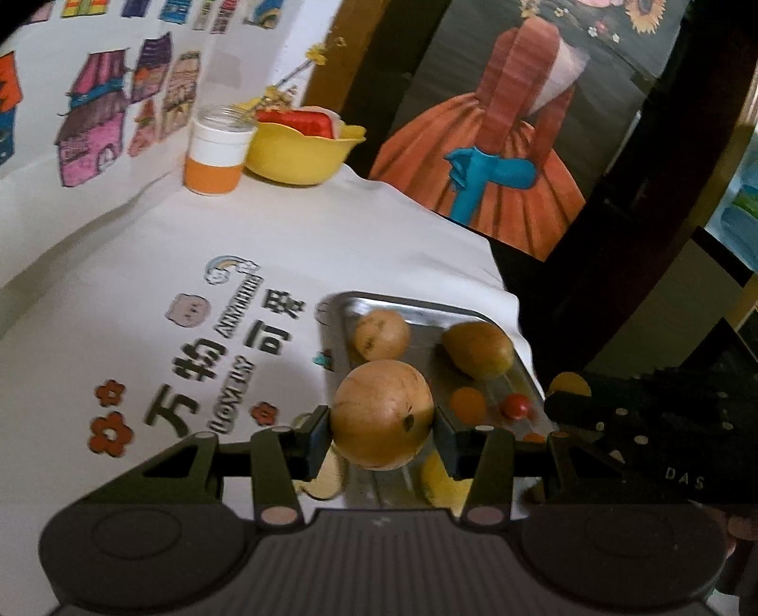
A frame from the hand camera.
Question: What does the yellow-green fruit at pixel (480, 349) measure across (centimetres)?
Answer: 5.4 centimetres or so.

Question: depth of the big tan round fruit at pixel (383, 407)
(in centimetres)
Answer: Depth: 13.3 centimetres.

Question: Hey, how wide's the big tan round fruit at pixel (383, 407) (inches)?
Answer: I'd say 1.7 inches.

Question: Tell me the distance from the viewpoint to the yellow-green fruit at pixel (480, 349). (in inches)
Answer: It's about 11.9 inches away.

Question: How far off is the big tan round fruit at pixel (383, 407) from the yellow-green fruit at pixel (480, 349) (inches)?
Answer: Around 7.5 inches.

